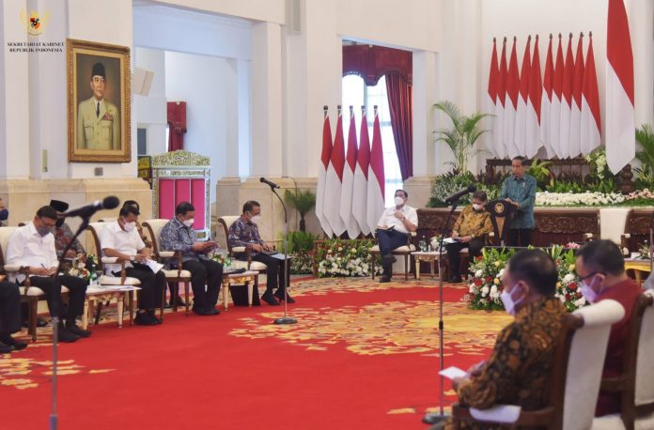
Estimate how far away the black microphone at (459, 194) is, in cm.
705.1
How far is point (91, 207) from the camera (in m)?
5.246
